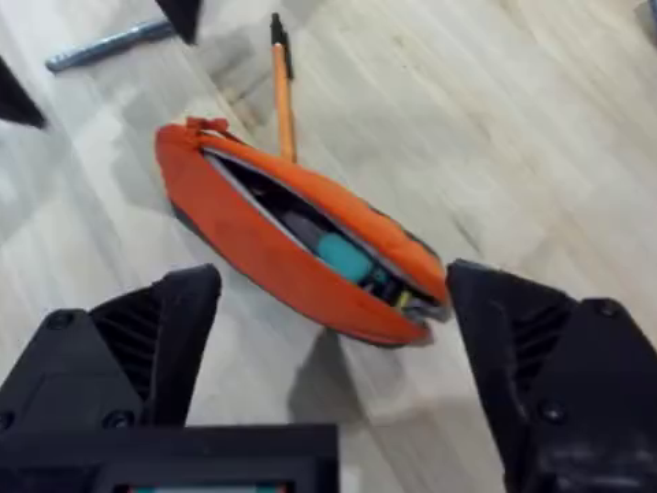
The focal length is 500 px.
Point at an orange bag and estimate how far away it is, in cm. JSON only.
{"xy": [234, 185], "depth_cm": 30.3}
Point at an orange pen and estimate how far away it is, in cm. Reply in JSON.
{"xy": [284, 73], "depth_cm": 41.8}
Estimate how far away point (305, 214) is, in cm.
36.1
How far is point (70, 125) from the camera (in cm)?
45.5
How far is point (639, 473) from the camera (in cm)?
9.6
